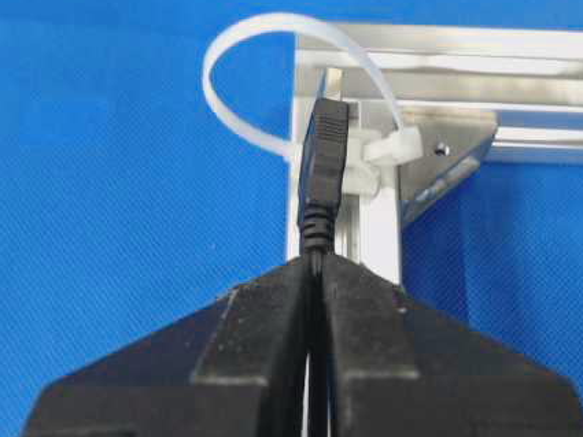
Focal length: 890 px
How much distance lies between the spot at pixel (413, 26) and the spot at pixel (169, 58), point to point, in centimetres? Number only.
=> 8.3
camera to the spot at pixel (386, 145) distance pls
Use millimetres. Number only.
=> 230
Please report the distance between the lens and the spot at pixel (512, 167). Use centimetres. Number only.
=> 27.2
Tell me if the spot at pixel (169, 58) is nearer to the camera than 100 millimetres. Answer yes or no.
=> no
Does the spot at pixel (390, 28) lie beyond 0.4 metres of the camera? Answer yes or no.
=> no
